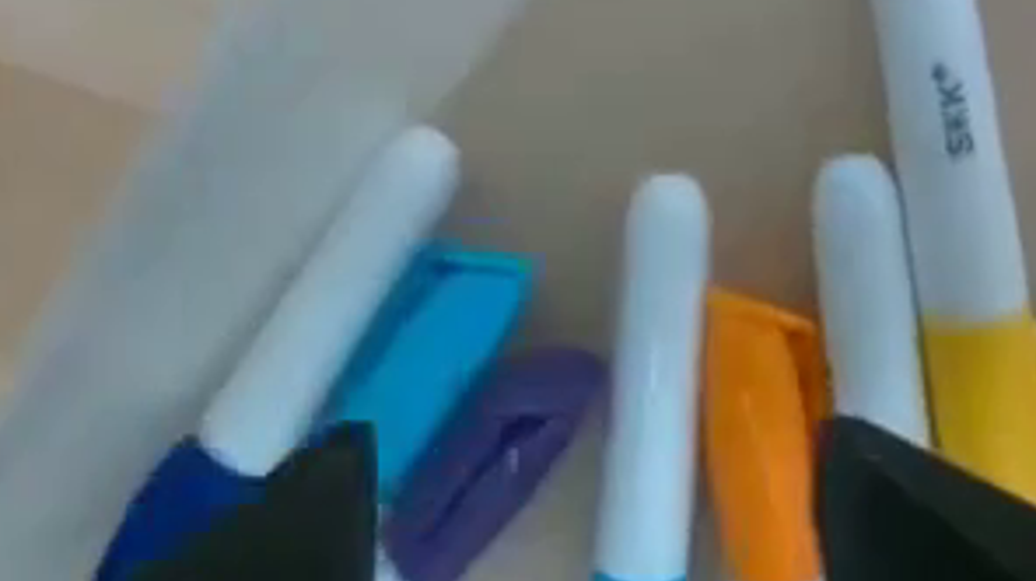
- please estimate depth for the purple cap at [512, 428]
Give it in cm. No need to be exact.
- Around 14 cm
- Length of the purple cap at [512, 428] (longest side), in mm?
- Around 37 mm
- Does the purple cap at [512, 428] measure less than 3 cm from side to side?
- Yes
